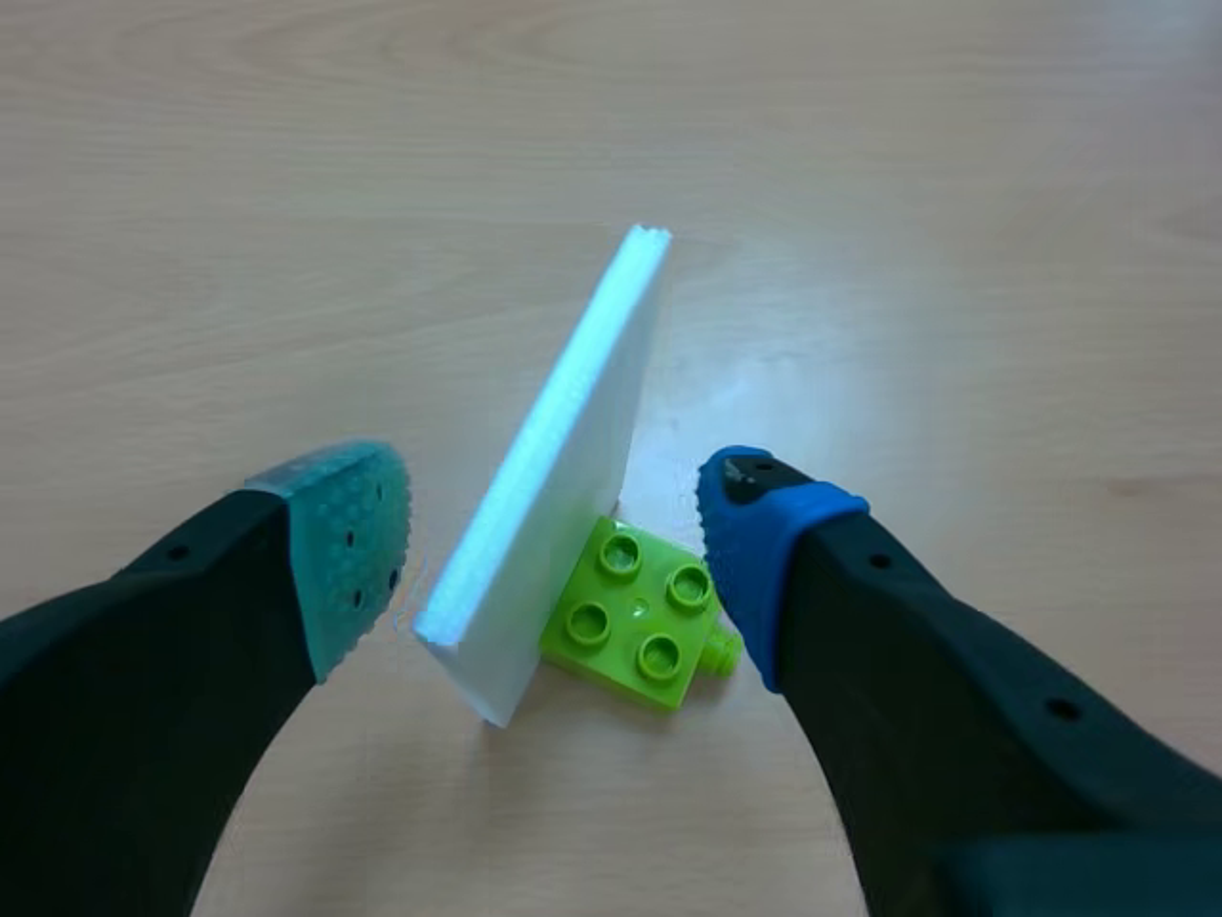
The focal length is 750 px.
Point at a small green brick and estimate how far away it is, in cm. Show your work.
Location: (631, 616)
Edge pixels: (621, 691), (683, 547)
Size in the image = sqrt((683 - 621)**2 + (691 - 547)**2) = 157 px
True size ~ 3.3 cm
Distance from the camera = focal length * true size / size in the image = 750 * 3.3 / 157 = 15.8 cm
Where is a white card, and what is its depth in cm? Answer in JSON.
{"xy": [554, 449], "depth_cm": 8.9}
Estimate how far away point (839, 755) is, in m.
0.101
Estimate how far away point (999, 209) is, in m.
0.240
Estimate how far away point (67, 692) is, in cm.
7.1
